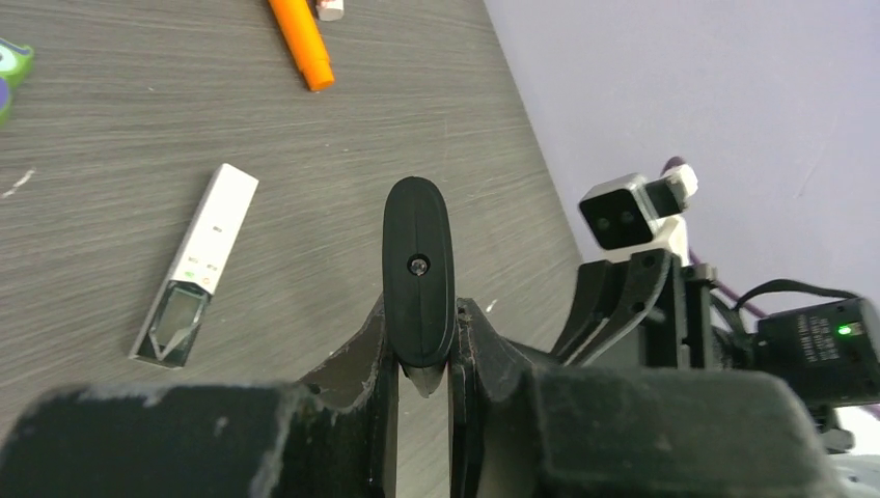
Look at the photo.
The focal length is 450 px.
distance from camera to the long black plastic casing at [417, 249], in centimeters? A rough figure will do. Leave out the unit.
9
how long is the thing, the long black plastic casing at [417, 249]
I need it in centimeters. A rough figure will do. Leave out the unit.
4
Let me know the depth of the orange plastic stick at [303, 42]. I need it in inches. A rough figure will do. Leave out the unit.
17
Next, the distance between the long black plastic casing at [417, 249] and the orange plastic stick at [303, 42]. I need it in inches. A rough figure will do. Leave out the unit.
16
